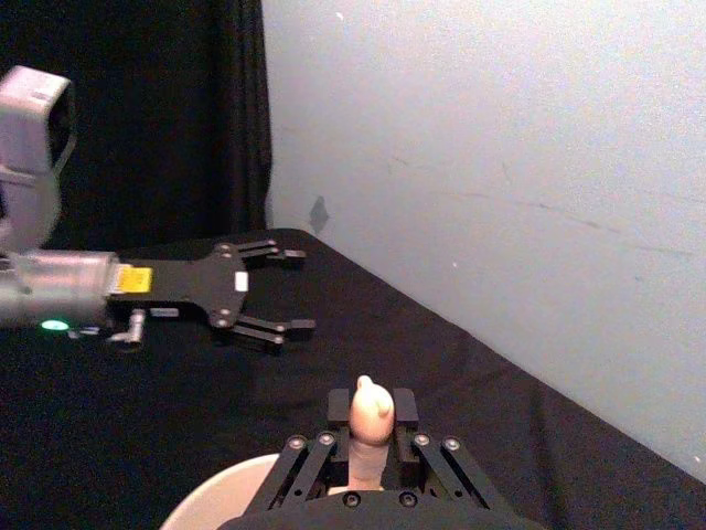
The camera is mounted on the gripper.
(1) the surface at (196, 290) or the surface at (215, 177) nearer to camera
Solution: The surface at (196, 290)
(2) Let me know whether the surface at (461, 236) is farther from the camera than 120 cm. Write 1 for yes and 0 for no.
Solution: 0
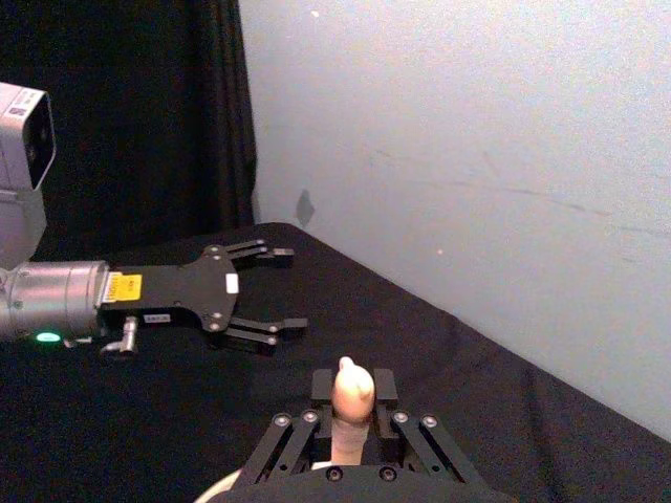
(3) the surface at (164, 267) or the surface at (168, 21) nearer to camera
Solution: The surface at (164, 267)
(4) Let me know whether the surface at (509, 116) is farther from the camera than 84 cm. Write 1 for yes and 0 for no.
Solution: 0
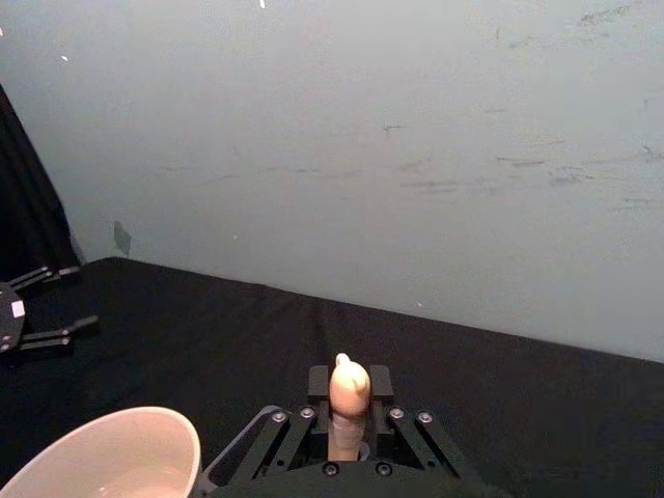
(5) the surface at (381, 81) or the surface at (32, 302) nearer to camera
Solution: The surface at (381, 81)
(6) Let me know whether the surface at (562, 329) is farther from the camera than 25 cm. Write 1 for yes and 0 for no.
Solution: 1
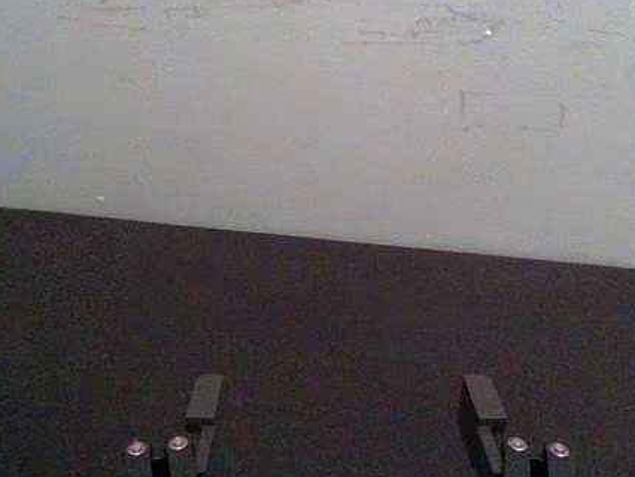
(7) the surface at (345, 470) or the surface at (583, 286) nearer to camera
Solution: The surface at (345, 470)
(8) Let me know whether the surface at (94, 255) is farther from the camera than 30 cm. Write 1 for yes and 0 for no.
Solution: 1
